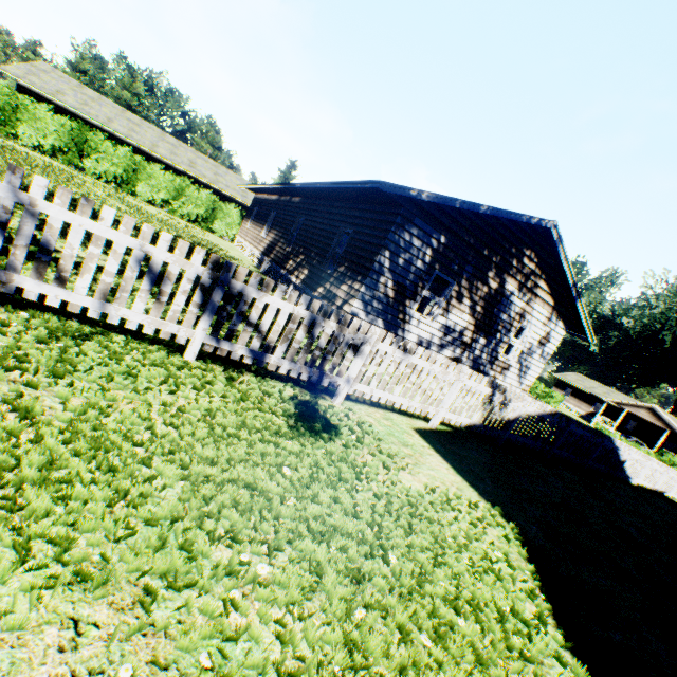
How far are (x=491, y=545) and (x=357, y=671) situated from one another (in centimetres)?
259

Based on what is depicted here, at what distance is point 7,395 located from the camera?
101 inches

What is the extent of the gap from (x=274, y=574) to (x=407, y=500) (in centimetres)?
209

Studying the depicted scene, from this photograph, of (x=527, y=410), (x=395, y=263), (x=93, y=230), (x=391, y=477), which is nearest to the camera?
(x=93, y=230)

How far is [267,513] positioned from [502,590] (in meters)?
2.39

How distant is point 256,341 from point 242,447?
1.89 meters

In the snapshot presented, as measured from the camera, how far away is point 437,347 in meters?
11.8

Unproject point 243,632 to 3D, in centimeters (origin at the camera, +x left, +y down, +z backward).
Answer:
(51, 157, -182)

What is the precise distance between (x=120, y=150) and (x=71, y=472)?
92.9 feet

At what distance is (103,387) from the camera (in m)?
3.09

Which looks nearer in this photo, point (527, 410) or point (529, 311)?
point (527, 410)

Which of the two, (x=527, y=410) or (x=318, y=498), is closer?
(x=318, y=498)

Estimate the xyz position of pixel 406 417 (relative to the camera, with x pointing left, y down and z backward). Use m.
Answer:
(-1.38, 1.59, -6.84)

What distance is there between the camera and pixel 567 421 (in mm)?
9352

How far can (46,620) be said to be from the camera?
4.91 feet

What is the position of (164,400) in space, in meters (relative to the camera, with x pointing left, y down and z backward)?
(1.76, 0.63, -3.43)

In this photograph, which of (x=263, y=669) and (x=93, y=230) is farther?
(x=93, y=230)

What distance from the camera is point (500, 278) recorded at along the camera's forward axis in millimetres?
11781

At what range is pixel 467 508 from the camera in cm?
426

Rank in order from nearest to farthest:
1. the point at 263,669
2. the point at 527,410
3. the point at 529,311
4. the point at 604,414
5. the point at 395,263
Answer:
the point at 263,669 → the point at 527,410 → the point at 395,263 → the point at 529,311 → the point at 604,414

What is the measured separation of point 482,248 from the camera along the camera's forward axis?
1093 centimetres

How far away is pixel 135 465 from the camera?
2.46 m

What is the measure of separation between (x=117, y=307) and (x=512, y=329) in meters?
13.0
